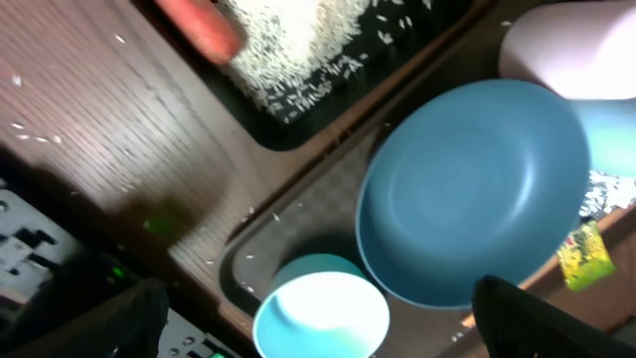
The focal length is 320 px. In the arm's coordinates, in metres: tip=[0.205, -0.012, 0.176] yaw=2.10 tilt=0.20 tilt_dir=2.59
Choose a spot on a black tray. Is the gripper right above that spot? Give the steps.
Black tray: pixel (297, 125)
Where the gripper would land: (281, 145)
Gap right in the image ≈ 0.014 m
Gap up in the image ≈ 0.013 m
Image right, in the arm's axes = (cos(yaw), sin(yaw)) = (cos(2.10), sin(2.10)) = (-0.505, 0.863)
Image up, in the arm's axes = (-sin(yaw), cos(yaw)) = (-0.863, -0.505)
Move = gap right * image right + gap up * image up = 0.014 * (-0.505, 0.863) + 0.013 * (-0.863, -0.505) = (-0.018, 0.006) m
New position = tip + move = (0.205, -0.012) + (-0.018, 0.006) = (0.187, -0.006) m
Distance to move = sqrt((-0.018)^2 + 0.006^2) = 0.019 m
Lined up (within 0.02 m)? 0.019 < 0.02, so yes
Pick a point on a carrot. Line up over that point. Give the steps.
Carrot: pixel (199, 24)
Where the gripper would land: (281, 145)
Gap right in the image ≈ -0.050 m
Gap up in the image ≈ 0.085 m
Image right, in the arm's axes = (cos(yaw), sin(yaw)) = (cos(2.10), sin(2.10)) = (-0.505, 0.863)
Image up, in the arm's axes = (-sin(yaw), cos(yaw)) = (-0.863, -0.505)
Move = gap right * image right + gap up * image up = -0.050 * (-0.505, 0.863) + 0.085 * (-0.863, -0.505) = (-0.048, -0.086) m
New position = tip + move = (0.205, -0.012) + (-0.048, -0.086) = (0.157, -0.098) m
Distance to move = sqrt((-0.048)^2 + (-0.086)^2) = 0.098 m
Lined up already (within 0.02 m)? 0.098 >= 0.02, so no
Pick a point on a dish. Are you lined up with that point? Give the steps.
Dish: pixel (477, 189)
Where the gripper would land: (281, 145)
Gap right in the image ≈ 0.185 m
Gap up in the image ≈ -0.052 m
Image right, in the arm's axes = (cos(yaw), sin(yaw)) = (cos(2.10), sin(2.10)) = (-0.505, 0.863)
Image up, in the arm's axes = (-sin(yaw), cos(yaw)) = (-0.863, -0.505)
Move = gap right * image right + gap up * image up = 0.185 * (-0.505, 0.863) + (-0.052) * (-0.863, -0.505) = (-0.049, 0.186) m
New position = tip + move = (0.205, -0.012) + (-0.049, 0.186) = (0.156, 0.174) m
Distance to move = sqrt((-0.049)^2 + 0.186^2) = 0.192 m
Lined up (within 0.02 m)? 0.192 >= 0.02, so no
